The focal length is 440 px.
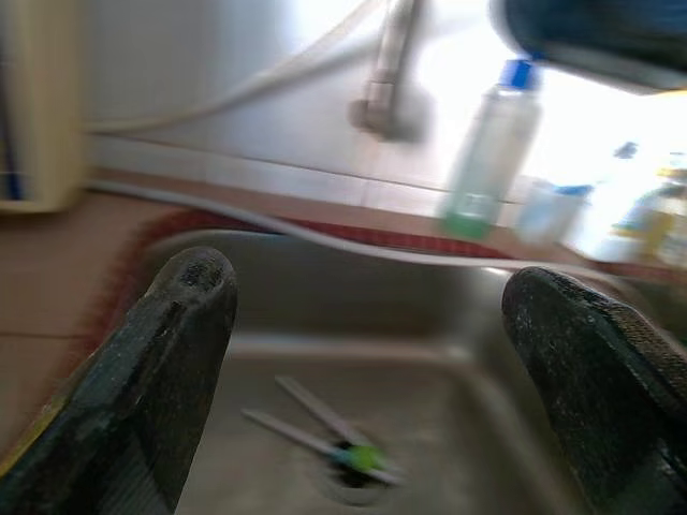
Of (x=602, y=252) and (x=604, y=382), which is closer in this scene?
(x=604, y=382)

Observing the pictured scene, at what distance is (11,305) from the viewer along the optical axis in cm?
24.8

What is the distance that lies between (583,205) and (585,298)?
551 millimetres

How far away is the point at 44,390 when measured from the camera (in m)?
0.20

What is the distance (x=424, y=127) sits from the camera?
50.6 centimetres

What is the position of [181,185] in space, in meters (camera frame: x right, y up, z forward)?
(-0.175, 0.075, 0.457)

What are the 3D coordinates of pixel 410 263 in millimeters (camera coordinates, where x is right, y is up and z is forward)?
(68, -8, 472)

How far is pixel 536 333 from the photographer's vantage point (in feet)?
0.29

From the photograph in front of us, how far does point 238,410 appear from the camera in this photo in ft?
1.38

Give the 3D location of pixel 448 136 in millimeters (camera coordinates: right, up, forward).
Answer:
(120, 143, 519)

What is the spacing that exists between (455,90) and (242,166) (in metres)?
0.26

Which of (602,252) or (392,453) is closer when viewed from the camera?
(392,453)

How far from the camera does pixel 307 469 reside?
384mm

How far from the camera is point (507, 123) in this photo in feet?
1.51

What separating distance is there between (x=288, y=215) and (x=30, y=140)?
9.26 inches

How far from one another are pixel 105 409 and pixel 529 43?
20.81 inches

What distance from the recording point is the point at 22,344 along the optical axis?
0.738ft

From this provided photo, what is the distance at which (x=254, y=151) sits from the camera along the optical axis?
47.5cm

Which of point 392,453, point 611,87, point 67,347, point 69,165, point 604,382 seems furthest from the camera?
point 611,87

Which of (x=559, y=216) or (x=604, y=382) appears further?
(x=559, y=216)

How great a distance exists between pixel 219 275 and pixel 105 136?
1.390 feet

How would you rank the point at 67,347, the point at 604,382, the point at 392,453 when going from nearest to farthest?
the point at 604,382 < the point at 67,347 < the point at 392,453

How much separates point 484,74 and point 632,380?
0.50 m
